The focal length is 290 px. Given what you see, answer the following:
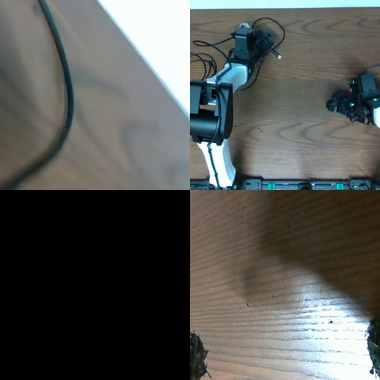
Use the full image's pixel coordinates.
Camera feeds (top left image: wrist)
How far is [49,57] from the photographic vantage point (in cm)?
21.1

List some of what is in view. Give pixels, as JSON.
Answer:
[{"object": "black cable", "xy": [69, 90]}]

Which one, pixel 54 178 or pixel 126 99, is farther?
pixel 126 99

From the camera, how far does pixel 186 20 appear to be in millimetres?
283

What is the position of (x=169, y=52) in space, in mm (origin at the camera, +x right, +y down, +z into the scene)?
(75, -44, 321)

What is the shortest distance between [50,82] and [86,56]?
0.053 meters

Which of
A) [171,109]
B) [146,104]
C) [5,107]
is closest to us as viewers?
[5,107]

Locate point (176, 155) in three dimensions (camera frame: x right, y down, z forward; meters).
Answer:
(0.100, 0.077, 0.377)

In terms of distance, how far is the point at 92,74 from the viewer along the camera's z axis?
25.2 centimetres

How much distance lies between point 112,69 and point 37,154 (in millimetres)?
127

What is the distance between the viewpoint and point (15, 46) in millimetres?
185

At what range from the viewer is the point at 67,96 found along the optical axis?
0.220 meters

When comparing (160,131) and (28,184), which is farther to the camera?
(160,131)

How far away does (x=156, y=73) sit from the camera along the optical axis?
35.4 centimetres

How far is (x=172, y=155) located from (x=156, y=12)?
0.178 metres

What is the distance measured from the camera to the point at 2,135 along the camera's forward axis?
0.165 m

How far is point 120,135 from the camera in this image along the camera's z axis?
274 mm

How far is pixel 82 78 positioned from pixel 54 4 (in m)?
0.062
